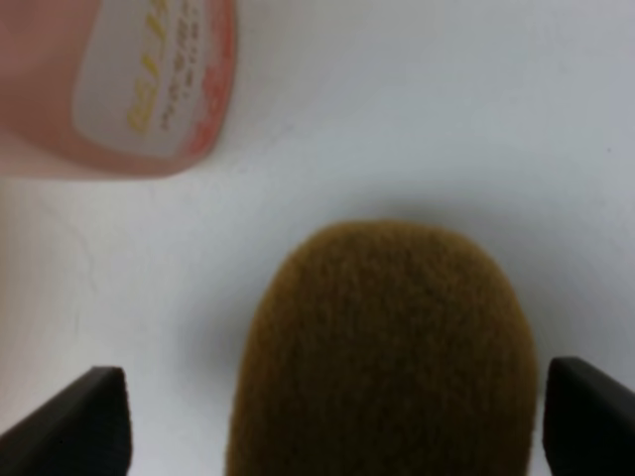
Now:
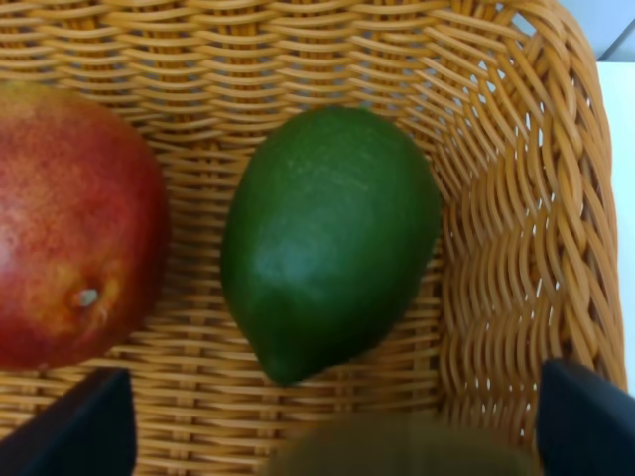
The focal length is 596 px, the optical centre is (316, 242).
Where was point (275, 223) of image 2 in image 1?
out of view
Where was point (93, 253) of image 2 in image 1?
out of view
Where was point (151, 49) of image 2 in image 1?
out of view
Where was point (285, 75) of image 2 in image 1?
out of view
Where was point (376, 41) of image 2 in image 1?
out of view
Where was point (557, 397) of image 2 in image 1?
on the gripper
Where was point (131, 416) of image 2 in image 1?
on the gripper
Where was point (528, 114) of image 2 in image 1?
out of view
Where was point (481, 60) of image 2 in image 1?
out of view
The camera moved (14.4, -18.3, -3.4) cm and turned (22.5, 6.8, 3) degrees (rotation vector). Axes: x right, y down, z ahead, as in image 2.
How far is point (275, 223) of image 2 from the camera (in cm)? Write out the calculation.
Same point in image 1: out of view, so can't triangulate
Depth ≈ 15.8 cm
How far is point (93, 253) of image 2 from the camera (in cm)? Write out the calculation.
Same point in image 1: out of view, so can't triangulate
Depth ≈ 13.7 cm
